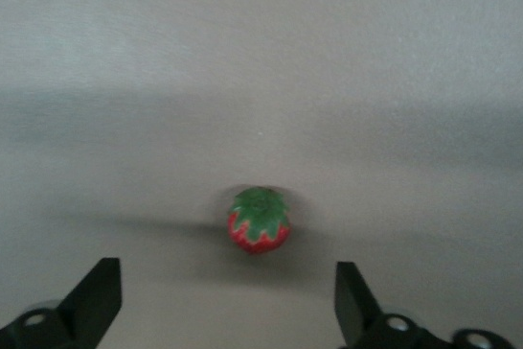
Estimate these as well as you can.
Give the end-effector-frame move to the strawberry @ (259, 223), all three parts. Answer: Right by 0.5 inches, then up by 1.0 inches, then forward by 0.3 inches.
